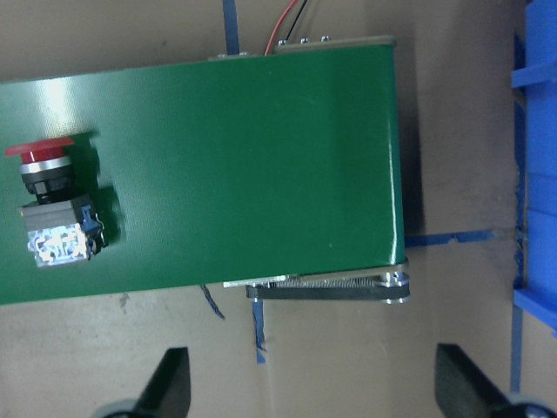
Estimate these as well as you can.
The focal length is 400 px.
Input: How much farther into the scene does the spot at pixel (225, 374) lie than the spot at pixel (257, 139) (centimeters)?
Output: 10.2cm
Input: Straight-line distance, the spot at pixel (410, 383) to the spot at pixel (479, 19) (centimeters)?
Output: 32.9cm
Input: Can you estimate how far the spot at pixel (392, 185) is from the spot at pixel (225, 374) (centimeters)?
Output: 23.4cm
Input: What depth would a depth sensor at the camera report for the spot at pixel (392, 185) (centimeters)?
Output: 28.3cm
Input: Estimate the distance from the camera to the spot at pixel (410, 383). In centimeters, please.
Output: 38.4cm
